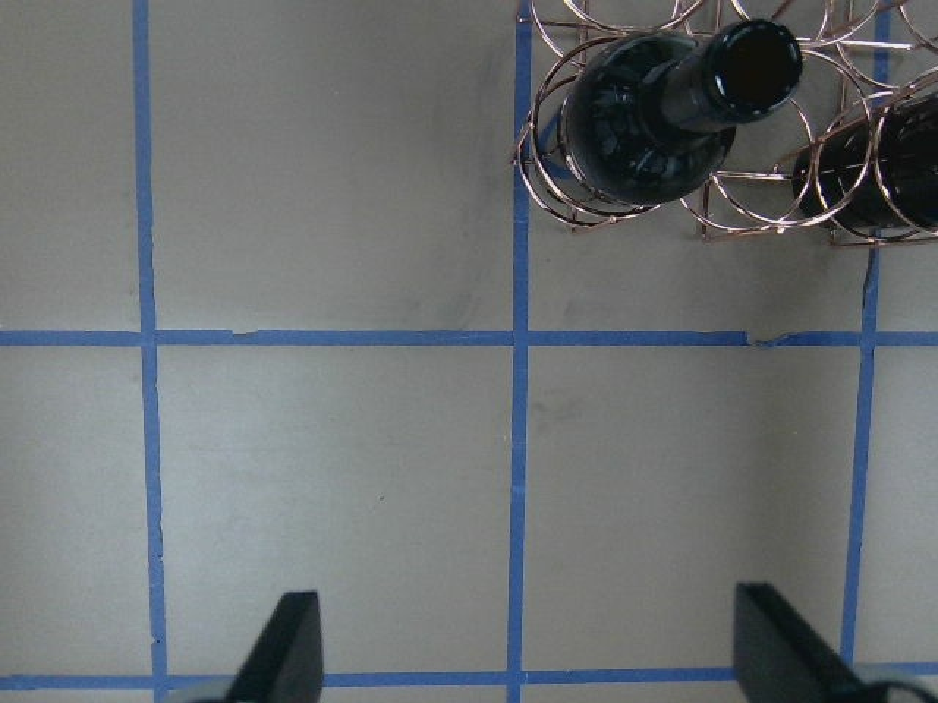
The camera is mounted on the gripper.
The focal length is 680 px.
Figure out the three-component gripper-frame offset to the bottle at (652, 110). 5.2 cm to the right, 13.7 cm up, 9.5 cm forward.
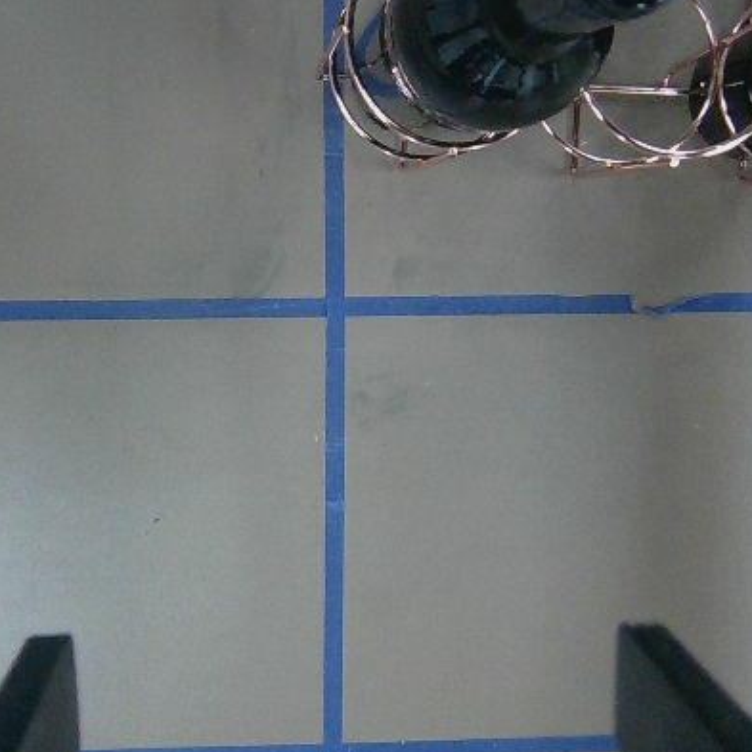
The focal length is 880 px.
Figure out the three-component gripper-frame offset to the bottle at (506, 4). 5.1 cm to the right, 13.7 cm up, 9.3 cm forward.
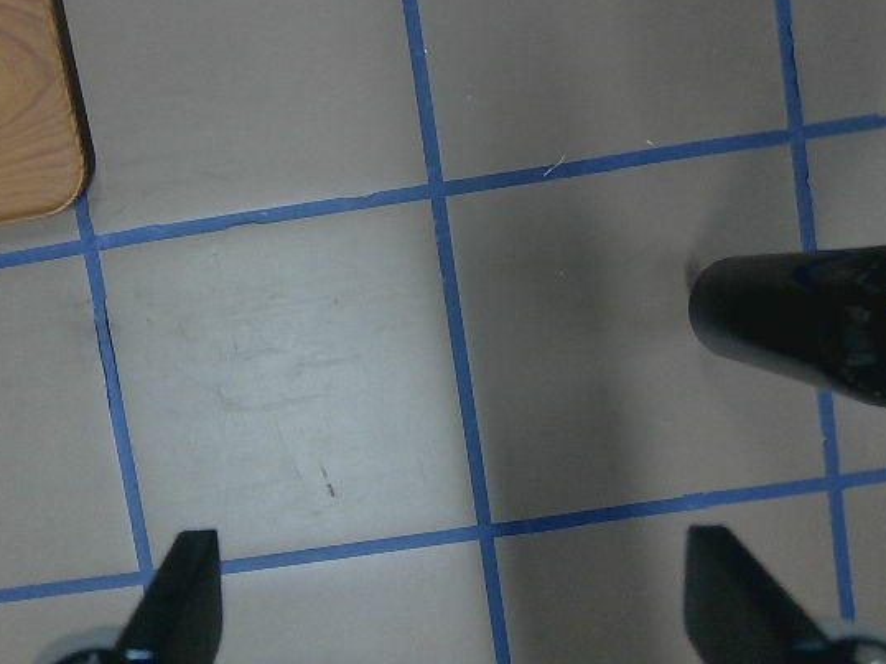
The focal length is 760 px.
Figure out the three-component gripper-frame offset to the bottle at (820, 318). 18.3 cm to the right, 1.6 cm up, 18.5 cm forward.
